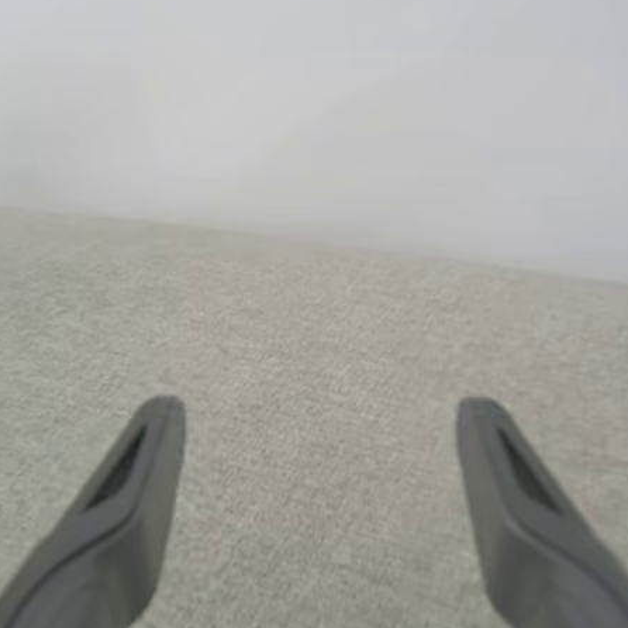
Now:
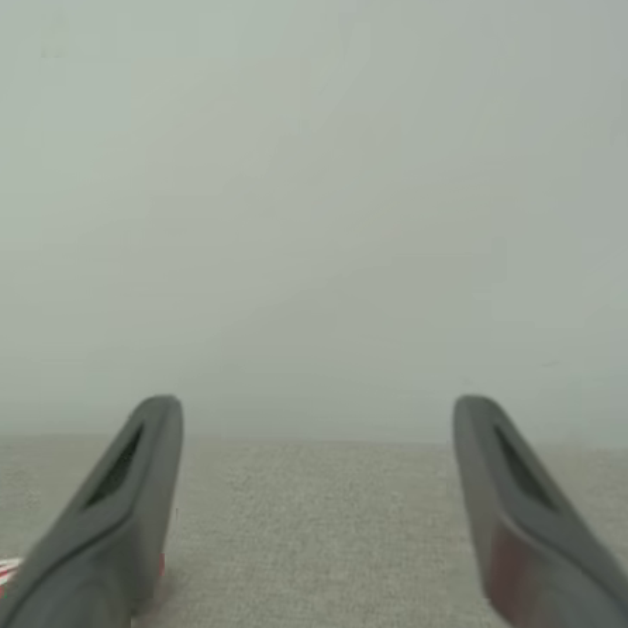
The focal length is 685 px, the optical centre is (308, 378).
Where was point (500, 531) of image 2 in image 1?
on the gripper
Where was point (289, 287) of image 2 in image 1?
[526, 67]
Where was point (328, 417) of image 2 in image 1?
[541, 255]
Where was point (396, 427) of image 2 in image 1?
out of view
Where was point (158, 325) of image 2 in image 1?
[341, 109]
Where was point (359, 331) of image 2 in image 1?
[613, 139]
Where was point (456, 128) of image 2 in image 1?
out of view
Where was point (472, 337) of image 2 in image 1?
out of view
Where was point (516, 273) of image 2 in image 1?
out of view
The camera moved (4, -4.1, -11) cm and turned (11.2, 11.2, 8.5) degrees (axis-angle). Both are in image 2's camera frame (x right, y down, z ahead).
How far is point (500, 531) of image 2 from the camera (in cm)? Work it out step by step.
Match in image 1: it moves with the camera, so can't triangulate
Depth ≈ 8.3 cm
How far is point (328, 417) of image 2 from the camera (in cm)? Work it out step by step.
Match in image 1: (541, 255)
Lens distortion: small
Corrected for the turn = (541, 255) rotated by (-11.2, -11.2, -8.5) degrees = (387, 371)
Shift in x = 387 - 328 = 59 px
Pixels from centre = 387 - 308 = 79 px
Depth = (focal length · move right - pixels from centre · move ahead) / shift = (685 · 4 - 79 · (-11)) / 59 = (2740 - (-869)) / 59 = 3609 / 59 = 61.2 cm
